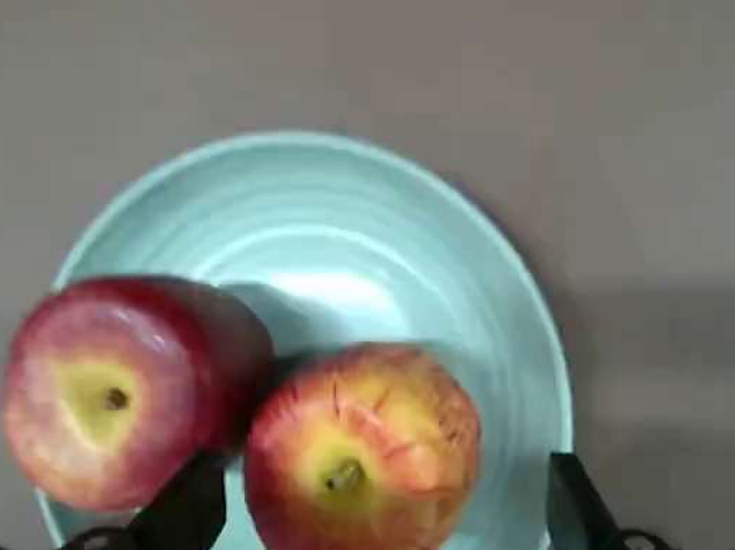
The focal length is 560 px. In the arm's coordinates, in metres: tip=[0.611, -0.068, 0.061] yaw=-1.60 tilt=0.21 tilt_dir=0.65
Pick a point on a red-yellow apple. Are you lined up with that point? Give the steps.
Red-yellow apple: pixel (363, 452)
Going straight down, the gripper lands at: (389, 460)
Gap right in the image ≈ -0.005 m
Gap up in the image ≈ 0.004 m
Image right, in the arm's axes = (cos(yaw), sin(yaw)) = (cos(-1.60), sin(-1.60)) = (-0.029, -1.000)
Image up, in the arm's axes = (-sin(yaw), cos(yaw)) = (1.000, -0.029)
Move = gap right × image right + gap up × image up = -0.005 × (-0.029, -1.000) + 0.004 × (1.000, -0.029) = (0.004, 0.005) m
New position = tip + move = (0.611, -0.068) + (0.004, 0.005) = (0.615, -0.063) m
Length of the move = √(0.004² + 0.005²) = 0.006 m
Lined up (within 0.02 m)? 0.006 < 0.02, so yes
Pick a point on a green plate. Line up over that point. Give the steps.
Green plate: pixel (345, 243)
Going straight down, the gripper lands at: (389, 460)
Gap right in the image ≈ -0.027 m
Gap up in the image ≈ 0.067 m
Image right, in the arm's axes = (cos(yaw), sin(yaw)) = (cos(-1.60), sin(-1.60)) = (-0.029, -1.000)
Image up, in the arm's axes = (-sin(yaw), cos(yaw)) = (1.000, -0.029)
Move = gap right × image right + gap up × image up = -0.027 × (-0.029, -1.000) + 0.067 × (1.000, -0.029) = (0.068, 0.025) m
New position = tip + move = (0.611, -0.068) + (0.068, 0.025) = (0.679, -0.043) m
Length of the move = √(0.068² + 0.025²) = 0.072 m
Already lined up (within 0.02 m)? 0.072 ≥ 0.02, so no
